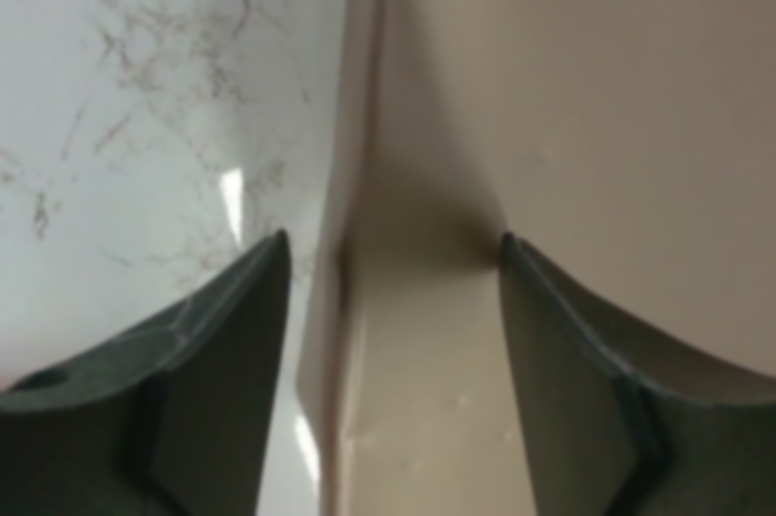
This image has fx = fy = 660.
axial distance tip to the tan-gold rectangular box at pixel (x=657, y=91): 2.9 centimetres.
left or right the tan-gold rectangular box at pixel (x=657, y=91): Right.
